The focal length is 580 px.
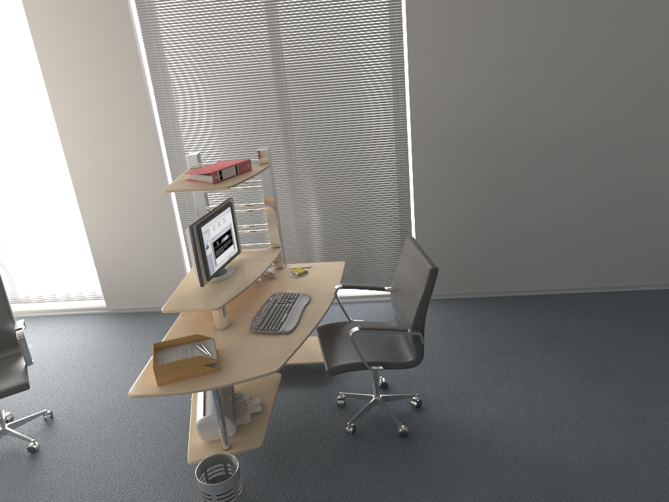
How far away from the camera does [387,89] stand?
4374mm

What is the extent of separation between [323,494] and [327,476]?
0.13m

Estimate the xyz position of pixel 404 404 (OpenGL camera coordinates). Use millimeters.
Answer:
(445, -974, -3669)

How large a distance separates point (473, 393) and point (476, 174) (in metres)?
1.72

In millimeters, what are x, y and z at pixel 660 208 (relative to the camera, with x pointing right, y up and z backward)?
(2525, 327, -4493)

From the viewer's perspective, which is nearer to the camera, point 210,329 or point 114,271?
point 210,329

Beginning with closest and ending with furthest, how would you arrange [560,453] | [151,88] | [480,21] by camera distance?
[560,453]
[480,21]
[151,88]

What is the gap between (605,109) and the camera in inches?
167

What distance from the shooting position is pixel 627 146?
14.2 feet

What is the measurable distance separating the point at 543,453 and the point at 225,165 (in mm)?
2473

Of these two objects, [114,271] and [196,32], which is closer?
[196,32]

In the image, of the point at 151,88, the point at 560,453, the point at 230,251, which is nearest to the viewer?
the point at 560,453

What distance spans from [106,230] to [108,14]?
173cm

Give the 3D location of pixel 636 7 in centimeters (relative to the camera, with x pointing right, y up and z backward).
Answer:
(207, 166, -396)

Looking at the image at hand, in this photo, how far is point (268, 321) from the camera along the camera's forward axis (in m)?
3.27

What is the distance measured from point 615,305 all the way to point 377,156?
2205mm

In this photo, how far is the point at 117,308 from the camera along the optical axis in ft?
17.2

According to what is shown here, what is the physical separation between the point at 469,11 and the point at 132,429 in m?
3.61

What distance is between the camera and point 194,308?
127 inches

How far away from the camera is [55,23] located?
170 inches

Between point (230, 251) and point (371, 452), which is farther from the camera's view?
point (230, 251)

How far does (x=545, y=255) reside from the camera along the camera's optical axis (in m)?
4.72

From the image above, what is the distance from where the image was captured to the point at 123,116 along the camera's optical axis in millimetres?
4549
